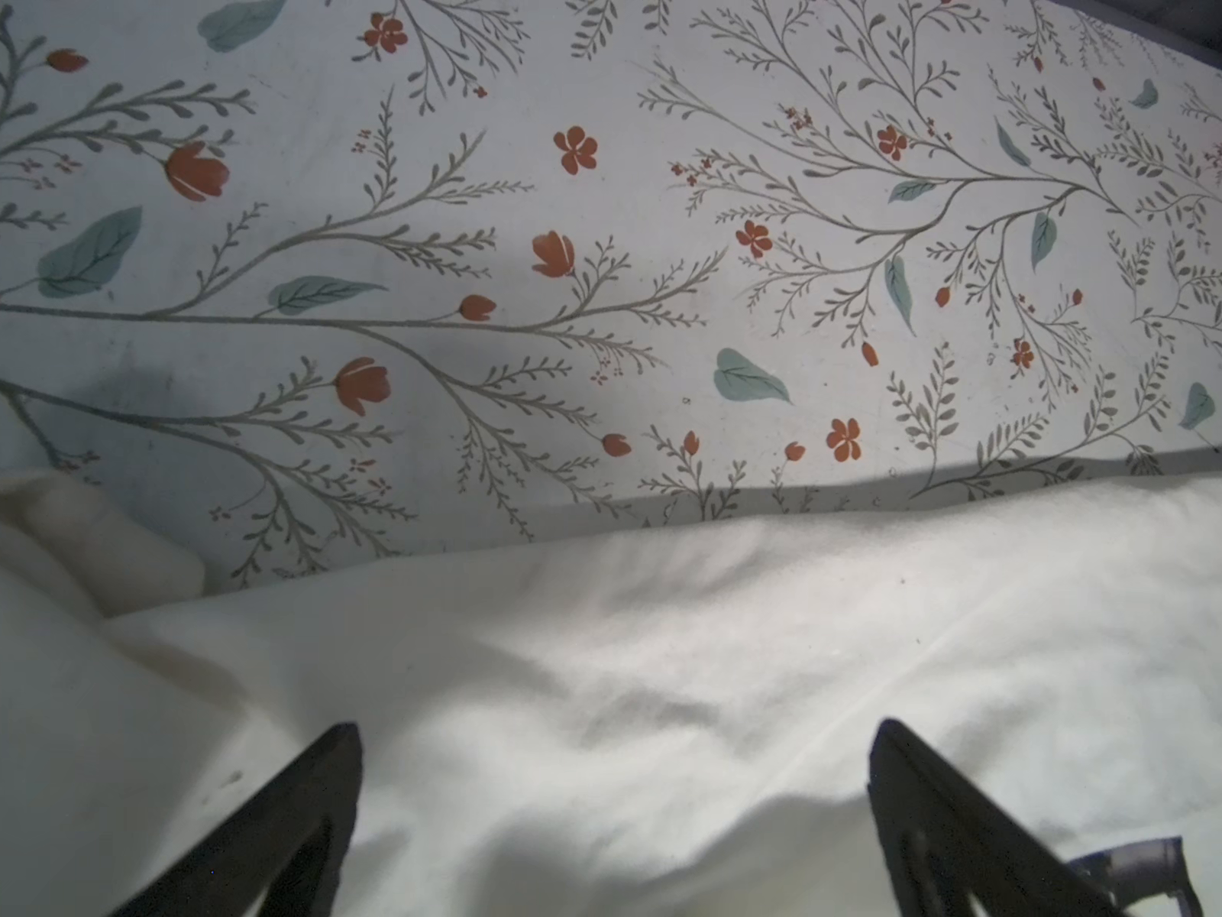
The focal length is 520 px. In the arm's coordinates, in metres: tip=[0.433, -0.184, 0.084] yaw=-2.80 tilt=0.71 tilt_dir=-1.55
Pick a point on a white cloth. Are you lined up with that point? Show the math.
White cloth: at (615, 704)
Going straight down, the gripper lands at: (554, 689)
Offset right in the picture ≈ 0.018 m
Offset up in the picture ≈ -0.005 m
Picture right, in the arm's axes = (cos(yaw), sin(yaw)) = (cos(-2.80), sin(-2.80)) = (-0.942, -0.335)
Picture up, in the arm's axes = (-sin(yaw), cos(yaw)) = (0.335, -0.942)
Move = offset right × picture right + offset up × picture up = 0.018 × (-0.942, -0.335) + (-0.005) × (0.335, -0.942) = (-0.019, -0.001) m
Goal = tip + move = (0.433, -0.184) + (-0.019, -0.001) = (0.414, -0.185) m
Length of the move = √((-0.019)² + (-0.001)²) = 0.019 m
Lined up (within 0.02 m)? 0.019 < 0.02, so yes
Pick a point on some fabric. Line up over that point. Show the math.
Fabric: at (386, 278)
Going straight down, the gripper lands at: (554, 689)
Offset right in the picture ≈ -0.055 m
Offset up in the picture ≈ 0.115 m
Picture right, in the arm's axes = (cos(yaw), sin(yaw)) = (cos(-2.80), sin(-2.80)) = (-0.942, -0.335)
Picture up, in the arm's axes = (-sin(yaw), cos(yaw)) = (0.335, -0.942)
Move = offset right × picture right + offset up × picture up = -0.055 × (-0.942, -0.335) + 0.115 × (0.335, -0.942) = (0.090, -0.090) m
Goal = tip + move = (0.433, -0.184) + (0.090, -0.090) = (0.523, -0.274) m
Length of the move = √(0.090² + (-0.090)²) = 0.127 m
Lined up before the move (within 0.02 m)? 0.127 ≥ 0.02, so no
